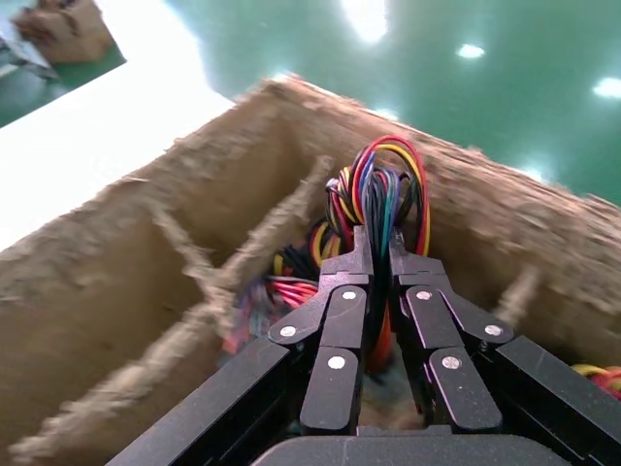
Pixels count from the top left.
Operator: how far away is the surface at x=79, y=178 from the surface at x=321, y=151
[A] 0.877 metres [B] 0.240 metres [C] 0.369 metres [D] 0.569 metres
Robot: D
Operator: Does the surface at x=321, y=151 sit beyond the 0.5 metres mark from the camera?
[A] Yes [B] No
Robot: B
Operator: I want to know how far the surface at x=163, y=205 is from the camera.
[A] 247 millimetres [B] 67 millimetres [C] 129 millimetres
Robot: A
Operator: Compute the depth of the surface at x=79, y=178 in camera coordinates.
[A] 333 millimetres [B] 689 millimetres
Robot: B
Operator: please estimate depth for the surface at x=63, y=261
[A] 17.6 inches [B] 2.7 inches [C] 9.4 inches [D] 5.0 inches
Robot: C
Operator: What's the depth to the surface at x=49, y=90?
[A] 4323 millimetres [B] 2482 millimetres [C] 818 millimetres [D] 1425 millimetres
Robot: B
